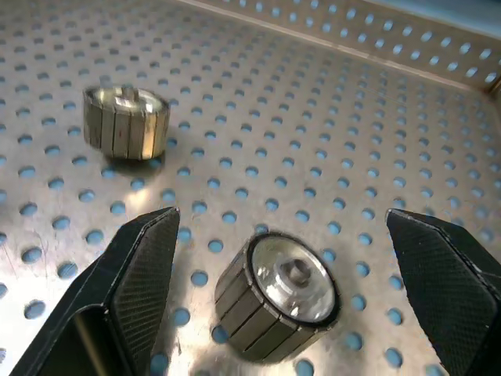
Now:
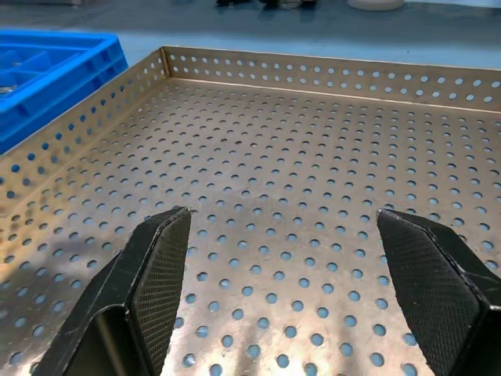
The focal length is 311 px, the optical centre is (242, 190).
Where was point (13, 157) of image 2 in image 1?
out of view
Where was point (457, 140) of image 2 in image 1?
[408, 109]
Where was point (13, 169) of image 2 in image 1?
out of view
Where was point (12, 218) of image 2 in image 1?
out of view
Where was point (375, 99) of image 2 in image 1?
[325, 48]
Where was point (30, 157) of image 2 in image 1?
out of view
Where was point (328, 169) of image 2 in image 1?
[250, 116]
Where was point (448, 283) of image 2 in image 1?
on the gripper
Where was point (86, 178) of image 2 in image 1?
out of view
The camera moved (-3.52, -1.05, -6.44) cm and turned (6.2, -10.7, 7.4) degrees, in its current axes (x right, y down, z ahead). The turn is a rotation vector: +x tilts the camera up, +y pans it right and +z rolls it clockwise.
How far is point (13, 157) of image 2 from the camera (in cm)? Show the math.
Same point in image 1: out of view, so can't triangulate
Estimated depth ≈ 24.0 cm
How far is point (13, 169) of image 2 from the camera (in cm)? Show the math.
Same point in image 1: out of view, so can't triangulate
Estimated depth ≈ 24.6 cm
